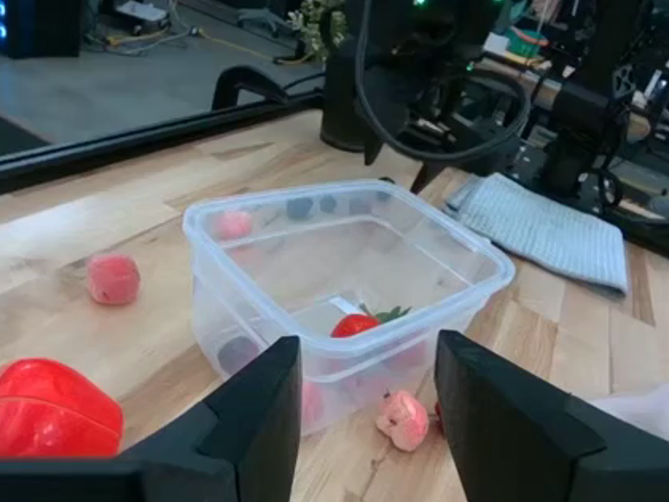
Given point (480, 257) and point (485, 389), return the one farther from the camera. point (480, 257)
Roughly how far is point (430, 62) from point (56, 375) in the actual scene, in mm? Leave out the unit. 342
I'd like the distance from the camera to point (535, 418). Use mm. Leave out the unit. 68
Camera-wise, point (56, 375) or point (430, 62), which is closer? point (56, 375)
What's farther from the viewpoint: point (432, 405) or point (96, 230)? point (96, 230)
